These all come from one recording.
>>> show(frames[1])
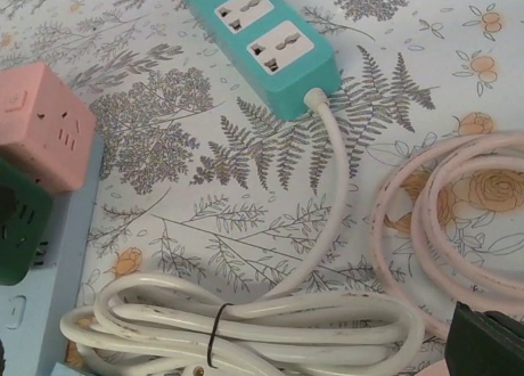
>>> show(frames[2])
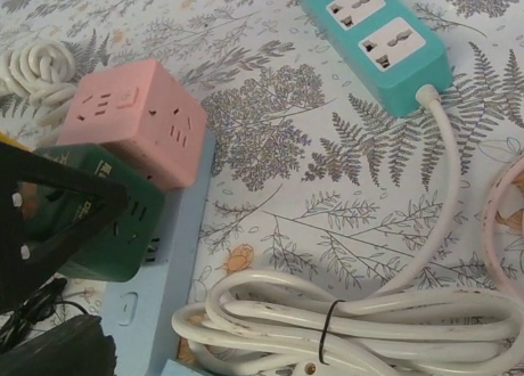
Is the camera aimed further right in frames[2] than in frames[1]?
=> no
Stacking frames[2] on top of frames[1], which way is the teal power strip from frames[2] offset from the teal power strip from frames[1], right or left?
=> right
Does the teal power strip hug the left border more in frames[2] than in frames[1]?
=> no
